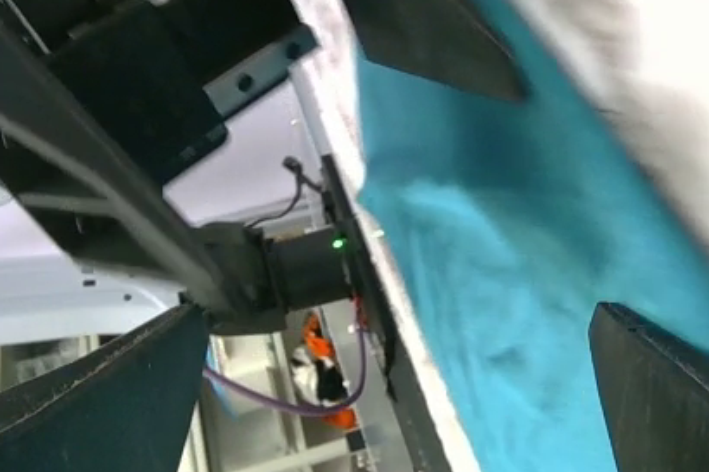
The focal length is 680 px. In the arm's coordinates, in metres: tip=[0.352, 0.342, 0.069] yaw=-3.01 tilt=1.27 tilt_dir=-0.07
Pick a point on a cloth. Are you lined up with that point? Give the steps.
Cloth: pixel (516, 215)
Going straight down, the gripper lands at: (602, 267)
Gap right in the image ≈ -0.046 m
Gap up in the image ≈ -0.019 m, after correcting for the viewing angle (in raw pixels, the point is above the landing spot)
Image right, in the arm's axes = (cos(yaw), sin(yaw)) = (cos(-3.01), sin(-3.01)) = (-0.991, -0.131)
Image up, in the arm's axes = (-sin(yaw), cos(yaw)) = (0.131, -0.991)
Move = gap right × image right + gap up × image up = -0.046 × (-0.991, -0.131) + (-0.019) × (0.131, -0.991) = (0.043, 0.025) m
Goal = tip + move = (0.352, 0.342) + (0.043, 0.025) = (0.395, 0.367) m
Distance to move = √(0.043² + 0.025²) = 0.050 m
Lined up (within 0.02 m)? 0.050 ≥ 0.02, so no
